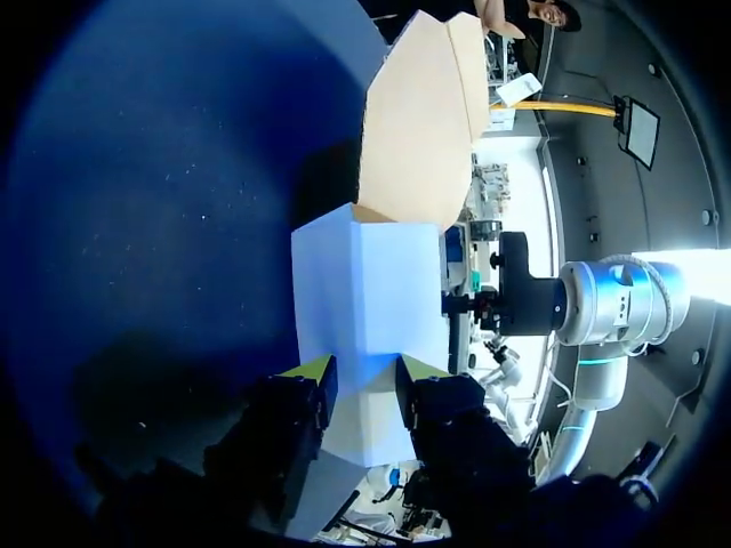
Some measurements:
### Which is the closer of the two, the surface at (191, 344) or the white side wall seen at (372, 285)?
The surface at (191, 344)

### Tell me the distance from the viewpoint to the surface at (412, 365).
About 97 millimetres

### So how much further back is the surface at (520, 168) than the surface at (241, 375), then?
About 3919 millimetres

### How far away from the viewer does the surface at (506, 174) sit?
About 4137 millimetres

